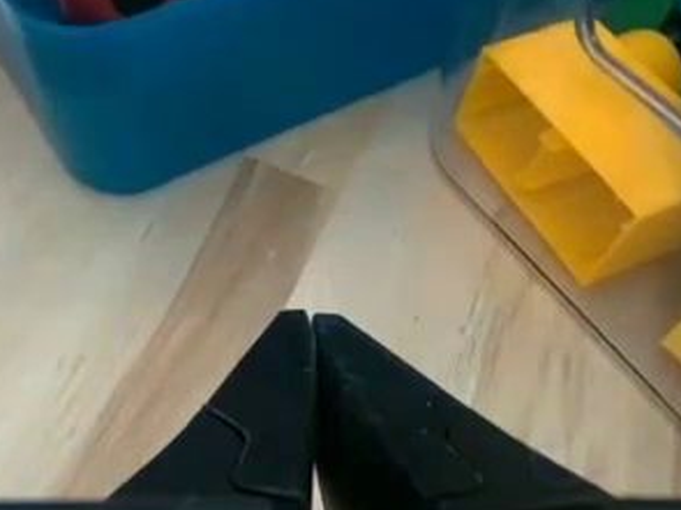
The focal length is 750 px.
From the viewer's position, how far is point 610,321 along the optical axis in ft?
0.672

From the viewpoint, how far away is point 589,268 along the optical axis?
0.202 m

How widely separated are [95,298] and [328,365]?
0.117 meters

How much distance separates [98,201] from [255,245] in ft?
0.151

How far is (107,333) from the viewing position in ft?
0.596

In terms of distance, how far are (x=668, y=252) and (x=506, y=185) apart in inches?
1.74

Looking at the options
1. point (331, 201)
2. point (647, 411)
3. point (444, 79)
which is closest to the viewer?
point (647, 411)

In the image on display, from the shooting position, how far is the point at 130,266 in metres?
0.193

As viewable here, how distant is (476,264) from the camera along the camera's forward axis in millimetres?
211

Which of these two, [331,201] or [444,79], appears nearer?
[331,201]

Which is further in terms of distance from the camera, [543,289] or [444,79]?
[444,79]

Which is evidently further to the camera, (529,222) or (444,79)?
(444,79)

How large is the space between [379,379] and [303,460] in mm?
20

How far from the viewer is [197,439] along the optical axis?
6.8 centimetres

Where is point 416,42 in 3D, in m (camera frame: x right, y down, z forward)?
(0.022, -0.063, 0.223)

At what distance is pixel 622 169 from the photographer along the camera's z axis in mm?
187

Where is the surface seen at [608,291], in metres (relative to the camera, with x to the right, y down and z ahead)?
(0.070, 0.010, 0.208)

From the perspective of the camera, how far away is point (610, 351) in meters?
0.202

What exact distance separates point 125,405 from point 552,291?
0.116 meters

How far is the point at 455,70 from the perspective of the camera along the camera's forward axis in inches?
9.46

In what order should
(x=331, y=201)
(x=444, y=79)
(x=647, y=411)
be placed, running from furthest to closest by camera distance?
(x=444, y=79), (x=331, y=201), (x=647, y=411)

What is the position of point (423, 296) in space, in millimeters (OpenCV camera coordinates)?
(21, 11, 202)

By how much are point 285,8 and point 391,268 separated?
0.074 metres
